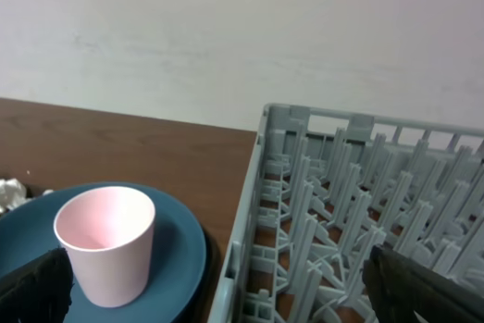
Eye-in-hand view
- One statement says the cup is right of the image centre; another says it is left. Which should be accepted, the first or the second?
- The second
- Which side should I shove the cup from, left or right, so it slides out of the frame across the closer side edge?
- Right
